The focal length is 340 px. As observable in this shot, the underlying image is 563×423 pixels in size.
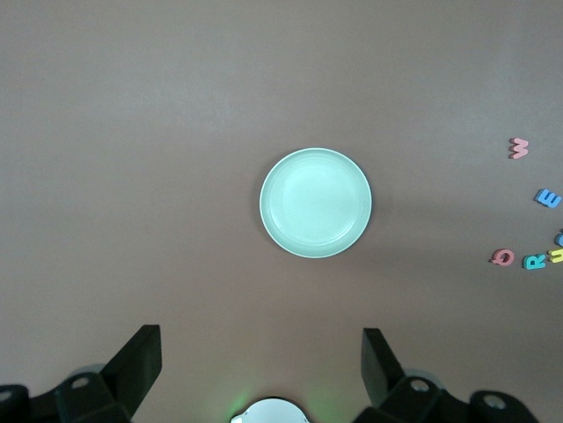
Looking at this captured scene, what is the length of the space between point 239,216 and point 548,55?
1.968 feet

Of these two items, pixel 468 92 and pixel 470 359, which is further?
pixel 470 359

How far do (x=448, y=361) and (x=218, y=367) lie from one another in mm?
475

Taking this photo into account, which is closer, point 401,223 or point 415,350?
point 401,223

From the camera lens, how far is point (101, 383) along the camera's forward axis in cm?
10.3

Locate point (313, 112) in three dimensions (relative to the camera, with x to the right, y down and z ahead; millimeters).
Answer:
(52, -182, 604)

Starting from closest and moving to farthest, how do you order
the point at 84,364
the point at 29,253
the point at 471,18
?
the point at 471,18 < the point at 29,253 < the point at 84,364

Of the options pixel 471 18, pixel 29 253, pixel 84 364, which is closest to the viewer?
pixel 471 18

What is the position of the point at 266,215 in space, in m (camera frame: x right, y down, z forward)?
(-0.033, 0.000, 0.626)

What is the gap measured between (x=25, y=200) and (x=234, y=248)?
414mm

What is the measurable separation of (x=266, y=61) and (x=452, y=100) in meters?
0.33

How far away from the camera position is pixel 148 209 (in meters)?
0.65

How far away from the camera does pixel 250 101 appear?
60.4 cm

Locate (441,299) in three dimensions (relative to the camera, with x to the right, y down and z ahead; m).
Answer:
(0.308, 0.164, 0.665)

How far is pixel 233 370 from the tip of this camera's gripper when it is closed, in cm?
61.7

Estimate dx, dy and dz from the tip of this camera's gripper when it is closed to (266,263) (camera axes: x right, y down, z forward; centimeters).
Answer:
(-2.5, 3.2, 49.8)

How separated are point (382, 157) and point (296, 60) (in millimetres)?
228

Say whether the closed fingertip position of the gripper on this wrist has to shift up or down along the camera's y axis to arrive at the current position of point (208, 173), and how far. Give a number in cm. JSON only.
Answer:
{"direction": "up", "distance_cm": 14.0}

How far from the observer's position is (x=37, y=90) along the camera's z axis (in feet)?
2.00

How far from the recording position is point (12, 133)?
0.63m

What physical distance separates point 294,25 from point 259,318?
54.6 cm

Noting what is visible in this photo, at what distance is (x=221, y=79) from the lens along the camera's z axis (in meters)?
0.60

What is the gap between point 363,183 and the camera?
60.5cm

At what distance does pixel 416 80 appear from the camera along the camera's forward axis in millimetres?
587

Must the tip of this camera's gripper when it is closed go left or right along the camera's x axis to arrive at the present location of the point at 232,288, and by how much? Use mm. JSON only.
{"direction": "left", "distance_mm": 92}

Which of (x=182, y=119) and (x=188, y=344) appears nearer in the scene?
(x=182, y=119)

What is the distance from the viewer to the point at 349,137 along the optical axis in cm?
61.0
